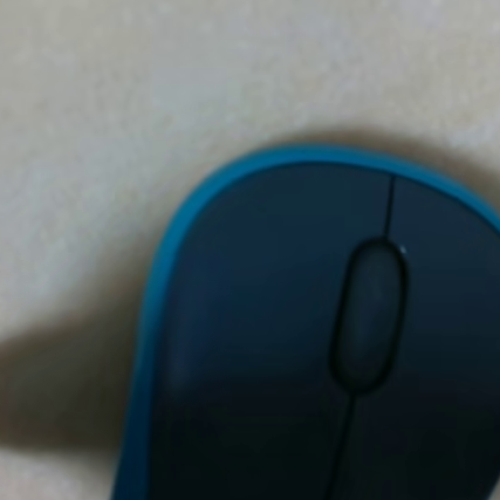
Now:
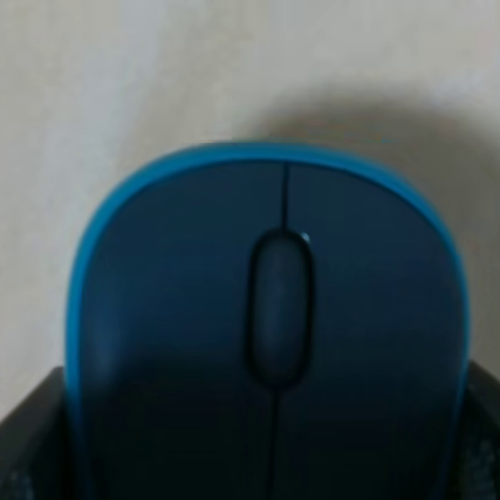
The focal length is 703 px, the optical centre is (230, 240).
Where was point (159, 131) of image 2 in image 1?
[164, 167]
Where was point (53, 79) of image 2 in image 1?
[42, 108]
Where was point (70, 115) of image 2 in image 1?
[62, 148]
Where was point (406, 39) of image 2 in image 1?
[449, 62]
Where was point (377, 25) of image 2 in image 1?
[415, 46]
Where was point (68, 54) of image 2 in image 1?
[59, 80]
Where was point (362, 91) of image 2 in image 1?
[396, 122]
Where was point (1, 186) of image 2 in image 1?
out of view
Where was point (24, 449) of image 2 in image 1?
on the gripper
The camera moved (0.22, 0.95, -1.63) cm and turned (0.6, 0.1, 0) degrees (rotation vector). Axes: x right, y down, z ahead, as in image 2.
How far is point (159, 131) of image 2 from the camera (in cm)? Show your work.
Match in image 1: (164, 167)
Lens distortion: small
Without the rotation = (164, 167) rotated by (-0.6, -0.1, 0) degrees = (163, 174)
Parallax in y = 174 - 131 = 43 px
Pixels from centre = 174 - 240 = -66 px
Depth = (focal length * move down - pixels from centre * move ahead) / parallax = (703 * 0.95 - (-66) * (-1.63)) / 43 = (667.85 - 107.58) / 43 = 560.27 / 43 = 13.0 cm
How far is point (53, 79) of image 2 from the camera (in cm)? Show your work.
Match in image 1: (42, 108)
Lens distortion: small
Without the rotation = (42, 108) rotated by (-0.6, -0.1, 0) degrees = (41, 116)
Parallax in y = 116 - 79 = 37 px
Pixels from centre = 116 - 240 = -124 px
Depth = (focal length * move down - pixels from centre * move ahead) / parallax = (703 * 0.95 - (-124) * (-1.63)) / 37 = (667.85 - 202.12) / 37 = 465.73 / 37 = 12.6 cm
